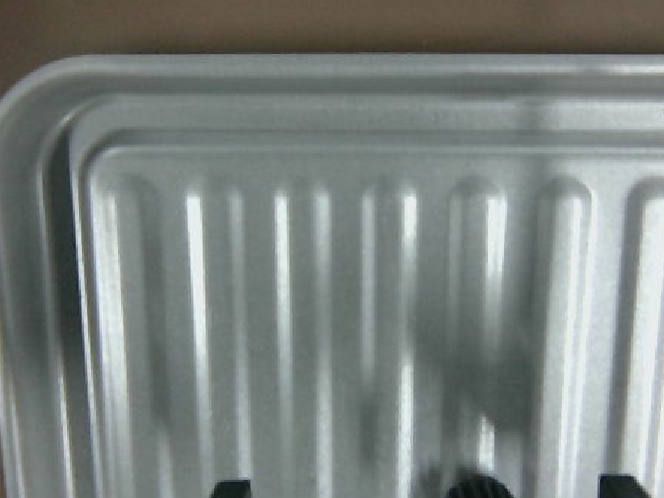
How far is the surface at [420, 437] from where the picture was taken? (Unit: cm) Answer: ~17.1 centimetres.
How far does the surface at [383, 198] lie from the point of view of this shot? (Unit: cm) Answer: ~16.0 centimetres.
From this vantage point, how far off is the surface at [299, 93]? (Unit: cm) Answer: ~15.7 centimetres.
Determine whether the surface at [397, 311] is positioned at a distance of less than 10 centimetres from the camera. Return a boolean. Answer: False
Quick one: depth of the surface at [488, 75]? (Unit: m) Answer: ~0.147 metres.
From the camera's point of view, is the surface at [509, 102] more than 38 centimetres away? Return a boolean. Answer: False
